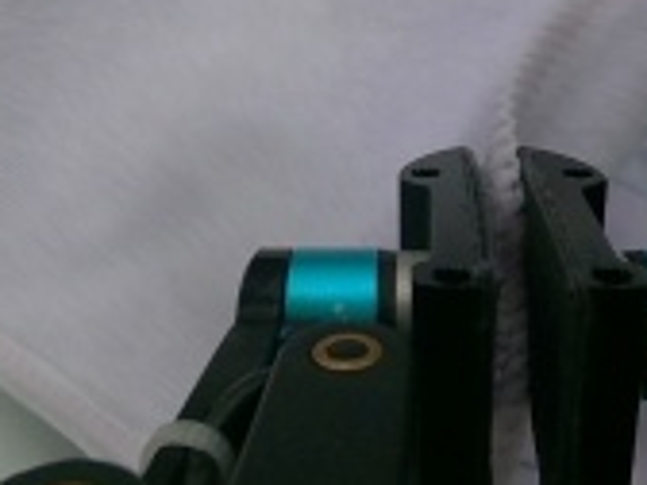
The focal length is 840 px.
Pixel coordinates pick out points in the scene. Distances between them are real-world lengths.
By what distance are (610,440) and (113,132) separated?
0.113m

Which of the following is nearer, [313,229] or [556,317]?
[556,317]

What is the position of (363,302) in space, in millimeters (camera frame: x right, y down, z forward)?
(4, 6, 83)

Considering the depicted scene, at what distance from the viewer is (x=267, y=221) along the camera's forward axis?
5.78 inches

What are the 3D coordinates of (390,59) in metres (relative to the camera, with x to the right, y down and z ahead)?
(0.013, -0.036, 0.161)

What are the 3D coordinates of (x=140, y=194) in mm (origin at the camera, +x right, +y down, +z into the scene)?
(-32, -9, 153)

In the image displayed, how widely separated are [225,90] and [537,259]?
90 millimetres

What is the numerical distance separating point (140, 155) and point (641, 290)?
0.346 feet

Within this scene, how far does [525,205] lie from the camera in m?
0.102

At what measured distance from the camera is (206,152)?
0.518 feet

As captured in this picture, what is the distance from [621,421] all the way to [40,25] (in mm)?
140

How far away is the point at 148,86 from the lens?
0.547 feet

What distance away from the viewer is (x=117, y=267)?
0.144 metres

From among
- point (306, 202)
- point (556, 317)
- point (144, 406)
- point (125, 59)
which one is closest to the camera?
point (556, 317)

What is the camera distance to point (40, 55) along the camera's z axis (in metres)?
0.170

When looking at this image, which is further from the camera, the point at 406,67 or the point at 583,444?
the point at 406,67

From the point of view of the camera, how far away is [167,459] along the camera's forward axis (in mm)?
65

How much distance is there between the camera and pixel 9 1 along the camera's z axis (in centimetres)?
17.2

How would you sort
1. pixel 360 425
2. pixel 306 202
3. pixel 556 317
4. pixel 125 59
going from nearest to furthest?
pixel 360 425
pixel 556 317
pixel 306 202
pixel 125 59

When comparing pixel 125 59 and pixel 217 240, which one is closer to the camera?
pixel 217 240

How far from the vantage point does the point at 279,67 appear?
165 mm
